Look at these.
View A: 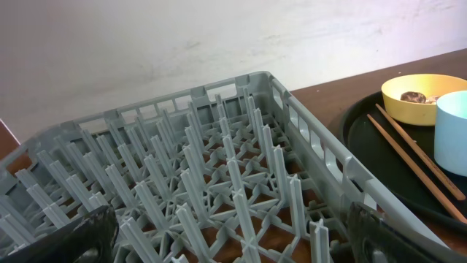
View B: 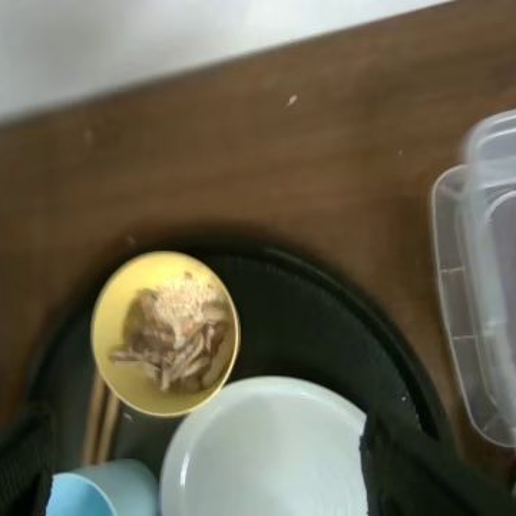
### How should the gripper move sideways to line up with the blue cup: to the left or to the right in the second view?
Left.

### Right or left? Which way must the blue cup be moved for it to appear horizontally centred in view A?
Left.

